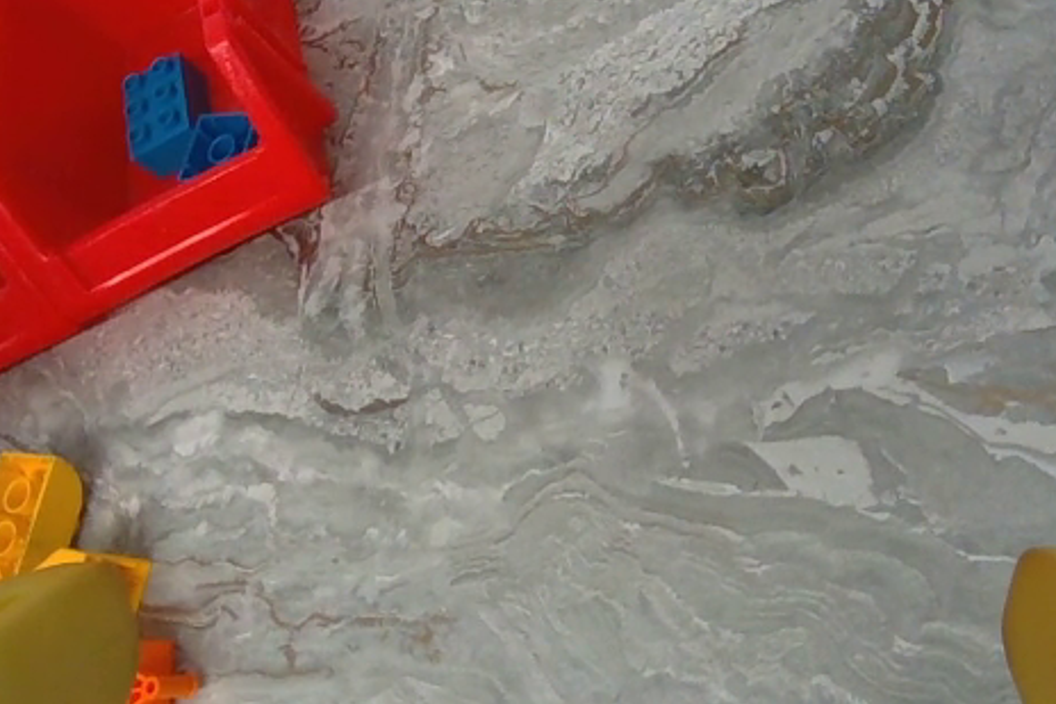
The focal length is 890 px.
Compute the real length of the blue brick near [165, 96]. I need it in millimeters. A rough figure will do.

53 mm

